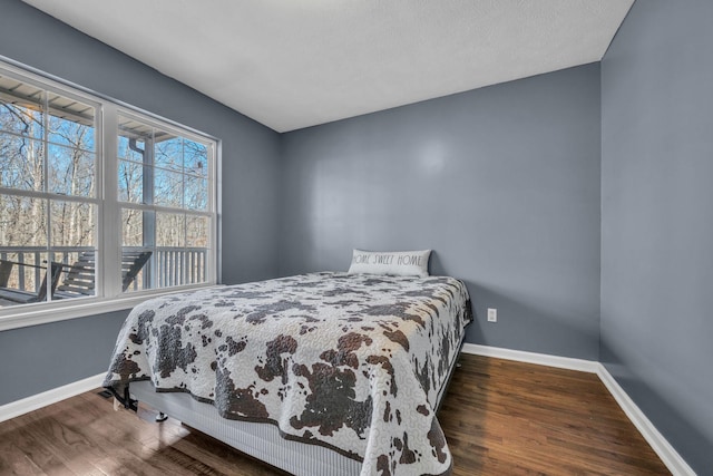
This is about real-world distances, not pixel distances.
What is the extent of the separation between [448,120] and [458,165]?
466mm

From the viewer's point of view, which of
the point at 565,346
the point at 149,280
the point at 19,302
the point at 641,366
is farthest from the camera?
the point at 149,280

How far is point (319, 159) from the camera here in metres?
3.58

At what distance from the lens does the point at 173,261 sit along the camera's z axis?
301 cm

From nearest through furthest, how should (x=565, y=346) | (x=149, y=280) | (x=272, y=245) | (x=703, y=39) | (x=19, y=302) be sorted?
(x=703, y=39), (x=19, y=302), (x=565, y=346), (x=149, y=280), (x=272, y=245)

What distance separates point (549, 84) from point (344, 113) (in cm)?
197

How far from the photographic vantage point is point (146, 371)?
1.47m

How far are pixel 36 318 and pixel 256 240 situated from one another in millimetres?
1957

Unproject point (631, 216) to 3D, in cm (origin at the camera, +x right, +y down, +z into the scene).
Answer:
(168, -13, 174)

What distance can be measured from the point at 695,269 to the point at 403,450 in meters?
1.39

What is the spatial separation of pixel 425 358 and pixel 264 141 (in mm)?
3295

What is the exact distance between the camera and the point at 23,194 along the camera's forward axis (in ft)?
5.91

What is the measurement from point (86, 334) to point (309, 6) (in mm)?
2677

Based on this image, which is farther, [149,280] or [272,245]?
[272,245]

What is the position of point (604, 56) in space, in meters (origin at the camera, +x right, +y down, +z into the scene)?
(1.91, -1.40, 2.21)

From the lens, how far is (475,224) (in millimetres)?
2701

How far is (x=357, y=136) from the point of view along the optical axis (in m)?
3.33

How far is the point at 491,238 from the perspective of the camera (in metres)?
2.63

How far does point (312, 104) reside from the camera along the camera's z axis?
10.0ft

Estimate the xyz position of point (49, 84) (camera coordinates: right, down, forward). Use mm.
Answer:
(-2033, -1018, 1894)

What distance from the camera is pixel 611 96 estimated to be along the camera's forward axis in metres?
2.07

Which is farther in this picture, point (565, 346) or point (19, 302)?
point (565, 346)

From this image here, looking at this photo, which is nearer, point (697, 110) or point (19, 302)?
point (697, 110)
